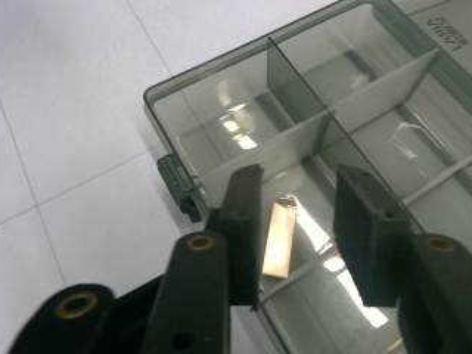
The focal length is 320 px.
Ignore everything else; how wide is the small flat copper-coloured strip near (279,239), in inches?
Something like 0.5in.

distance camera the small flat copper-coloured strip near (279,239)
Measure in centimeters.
Roughly 14.9cm from the viewpoint.

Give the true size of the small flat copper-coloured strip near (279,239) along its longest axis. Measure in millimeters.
37mm, roughly.

